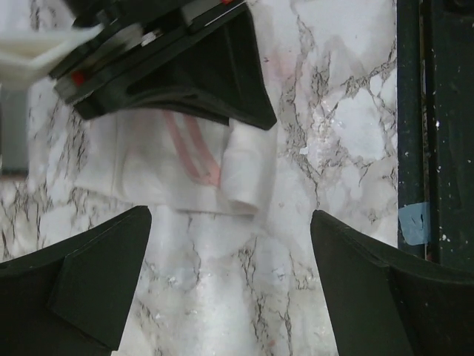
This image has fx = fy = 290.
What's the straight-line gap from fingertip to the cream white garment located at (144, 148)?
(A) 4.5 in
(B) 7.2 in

(A)

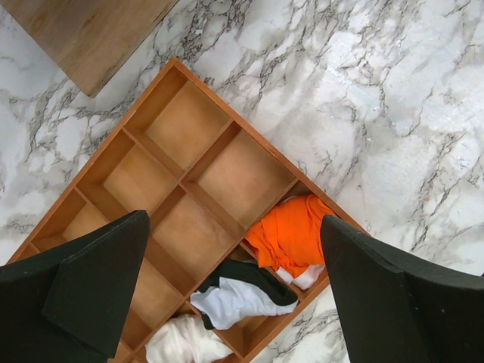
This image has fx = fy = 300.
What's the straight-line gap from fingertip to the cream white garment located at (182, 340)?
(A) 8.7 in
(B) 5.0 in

(A)

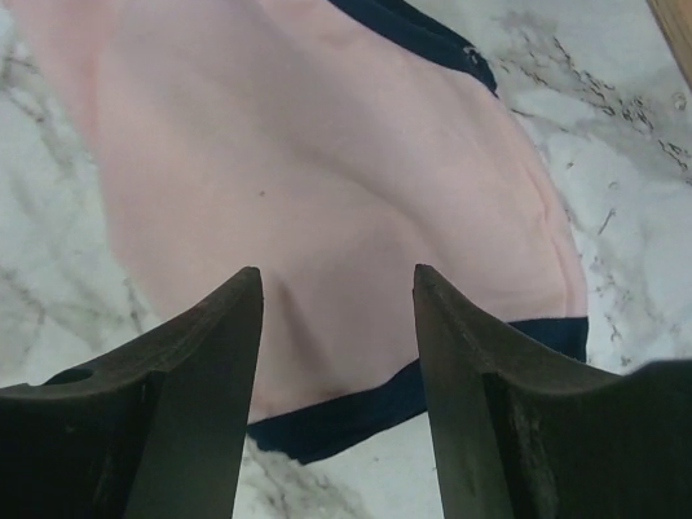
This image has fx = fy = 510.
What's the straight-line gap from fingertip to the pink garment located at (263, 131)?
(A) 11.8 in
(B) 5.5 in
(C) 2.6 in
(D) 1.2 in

(C)

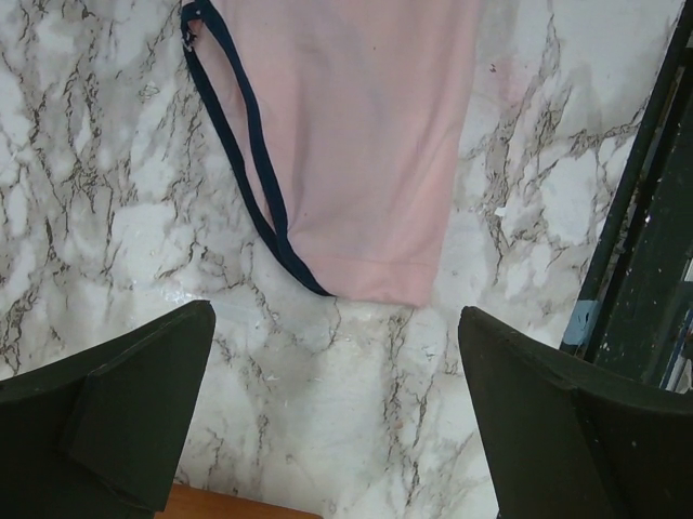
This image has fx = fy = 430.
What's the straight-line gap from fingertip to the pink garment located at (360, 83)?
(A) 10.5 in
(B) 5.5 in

(B)

